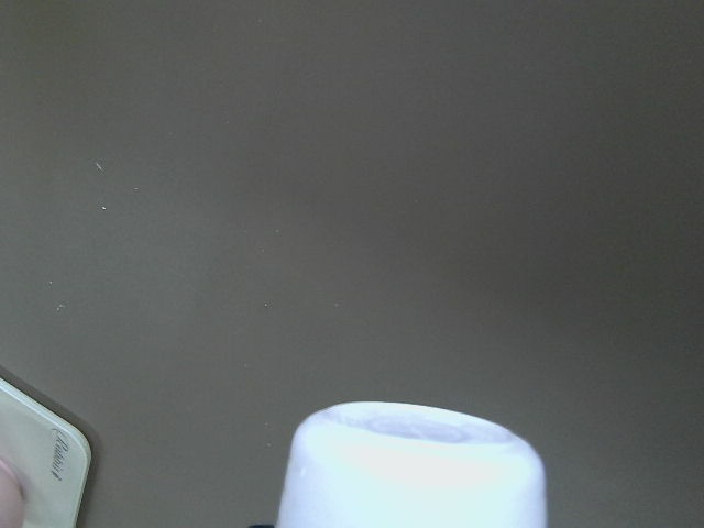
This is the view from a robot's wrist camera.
1. Camera distance of the point at (1,103)? Answer in metres.
0.426 m
2. Camera distance of the point at (344,245)? Answer in metres.
0.381 m
3. Camera distance of the point at (75,130)? Answer in metres.
0.415 m
